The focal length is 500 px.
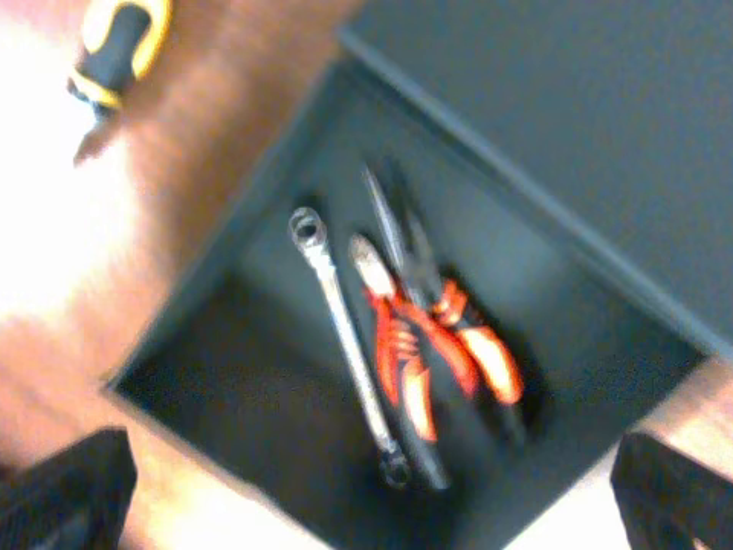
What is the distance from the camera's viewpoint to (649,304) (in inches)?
7.65

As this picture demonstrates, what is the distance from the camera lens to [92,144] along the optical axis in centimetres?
27.9

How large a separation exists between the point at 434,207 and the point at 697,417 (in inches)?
7.45

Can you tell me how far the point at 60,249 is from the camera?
29.6 centimetres

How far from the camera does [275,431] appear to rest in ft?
0.867

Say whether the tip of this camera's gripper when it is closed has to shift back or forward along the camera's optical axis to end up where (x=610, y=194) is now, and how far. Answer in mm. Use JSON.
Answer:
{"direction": "forward", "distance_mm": 85}

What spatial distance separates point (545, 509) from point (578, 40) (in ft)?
0.637

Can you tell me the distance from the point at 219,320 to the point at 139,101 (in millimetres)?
127

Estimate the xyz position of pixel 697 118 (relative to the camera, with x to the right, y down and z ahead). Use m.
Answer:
(0.130, -0.062, 0.192)

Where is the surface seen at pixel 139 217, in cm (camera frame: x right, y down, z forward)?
(-13.0, -3.3, 28.5)

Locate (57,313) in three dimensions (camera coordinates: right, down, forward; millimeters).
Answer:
(-191, 24, 307)

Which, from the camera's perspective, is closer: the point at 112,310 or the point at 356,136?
the point at 356,136

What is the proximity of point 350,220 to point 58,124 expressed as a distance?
6.84 inches

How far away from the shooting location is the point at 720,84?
19.6 centimetres

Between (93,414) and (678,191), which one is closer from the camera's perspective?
(678,191)

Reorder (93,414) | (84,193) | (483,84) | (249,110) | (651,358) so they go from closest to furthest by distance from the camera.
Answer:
(483,84), (651,358), (249,110), (84,193), (93,414)

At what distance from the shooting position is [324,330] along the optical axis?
0.286 m

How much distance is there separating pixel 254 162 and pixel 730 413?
0.297 m

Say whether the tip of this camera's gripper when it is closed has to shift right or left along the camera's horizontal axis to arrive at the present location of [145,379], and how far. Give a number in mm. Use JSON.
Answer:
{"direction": "left", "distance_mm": 104}

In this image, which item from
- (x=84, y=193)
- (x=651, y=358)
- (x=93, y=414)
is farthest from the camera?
(x=93, y=414)

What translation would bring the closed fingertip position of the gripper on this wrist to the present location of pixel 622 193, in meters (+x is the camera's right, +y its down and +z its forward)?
(0.093, -0.065, 0.086)

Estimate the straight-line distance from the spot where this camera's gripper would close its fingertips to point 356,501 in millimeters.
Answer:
192

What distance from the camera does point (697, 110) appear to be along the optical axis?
0.192 meters

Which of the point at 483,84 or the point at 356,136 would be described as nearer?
the point at 483,84

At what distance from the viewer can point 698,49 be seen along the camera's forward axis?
0.648ft

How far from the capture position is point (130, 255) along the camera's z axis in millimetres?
292

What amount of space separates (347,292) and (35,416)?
0.228 meters
